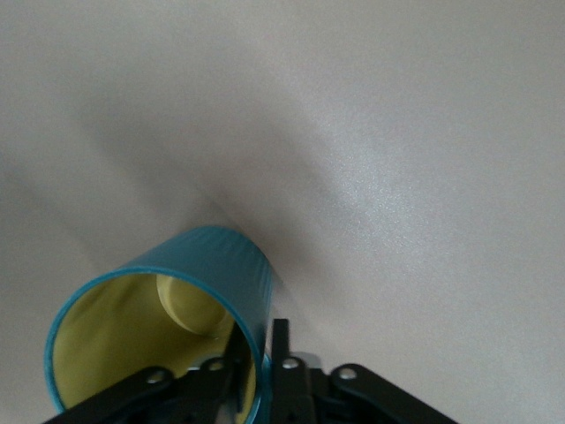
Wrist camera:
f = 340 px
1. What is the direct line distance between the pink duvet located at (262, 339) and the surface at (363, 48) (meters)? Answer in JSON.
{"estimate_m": null}
2. Depth reading at the surface at (419, 79) (meters)? Answer in JSON.
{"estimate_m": 0.192}
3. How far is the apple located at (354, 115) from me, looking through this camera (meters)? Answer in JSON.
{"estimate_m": null}
4. Point to the cup, then give the depth in meters. Answer in JSON.
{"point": [169, 319], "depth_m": 0.210}
